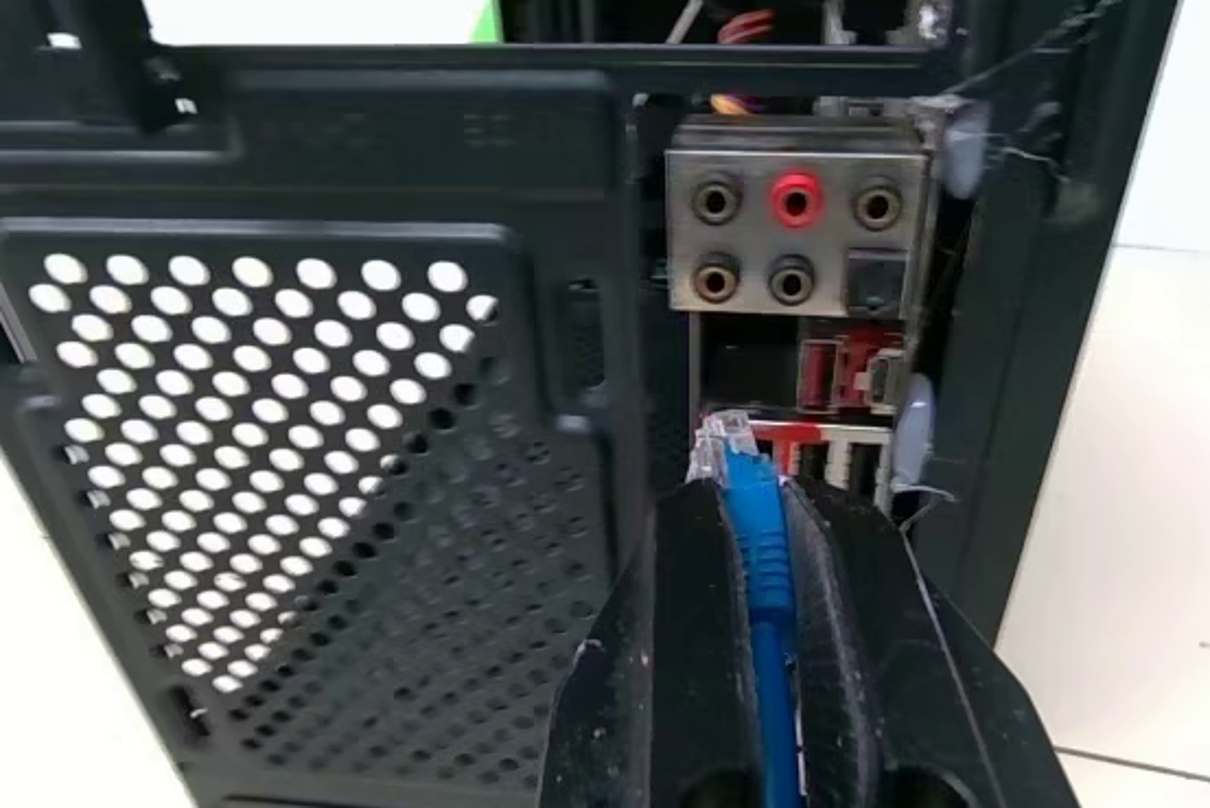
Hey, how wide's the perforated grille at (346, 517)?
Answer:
10.0 centimetres.
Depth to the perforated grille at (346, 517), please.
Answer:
16.1 centimetres.
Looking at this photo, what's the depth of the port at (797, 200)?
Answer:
12.3 centimetres.
